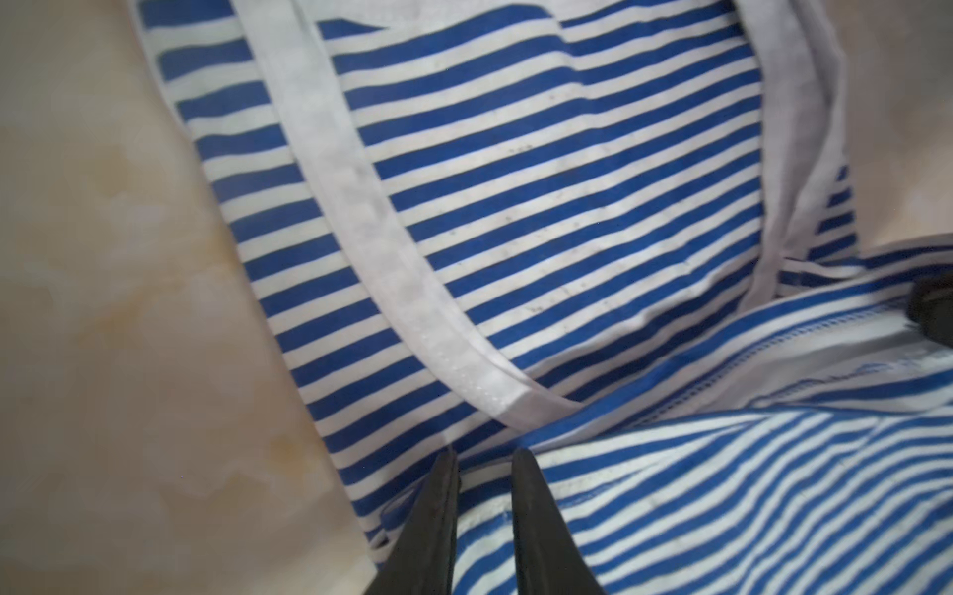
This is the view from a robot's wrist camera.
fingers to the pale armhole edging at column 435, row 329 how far The pale armhole edging at column 435, row 329 is 4.2 cm away.
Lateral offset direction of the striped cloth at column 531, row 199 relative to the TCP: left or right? Right.
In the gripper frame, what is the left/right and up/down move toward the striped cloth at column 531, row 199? To line the gripper up with the striped cloth at column 531, row 199 in its own frame, it should move 1.7 cm to the right and 6.5 cm up.
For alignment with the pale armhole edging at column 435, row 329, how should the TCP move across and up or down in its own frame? Shift 1.2 cm to the left and 3.5 cm up.
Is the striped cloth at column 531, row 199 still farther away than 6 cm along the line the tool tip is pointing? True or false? False.
